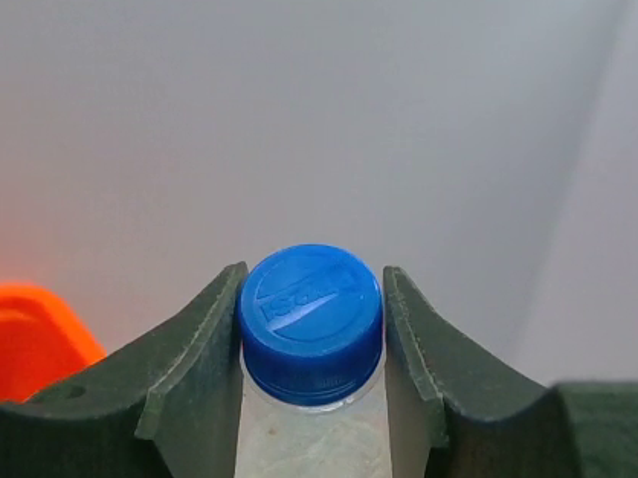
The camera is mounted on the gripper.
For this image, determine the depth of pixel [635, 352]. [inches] Pixel [635, 352] sits about 30.9 in away.
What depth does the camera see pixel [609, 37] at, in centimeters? It's roughly 79.7 cm from the lens.
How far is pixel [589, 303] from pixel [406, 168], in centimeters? Straight line: 35.1 cm.
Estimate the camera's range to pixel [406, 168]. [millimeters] It's 732 mm away.
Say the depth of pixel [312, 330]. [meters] Roughly 0.125 m.
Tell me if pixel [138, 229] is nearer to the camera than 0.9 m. yep
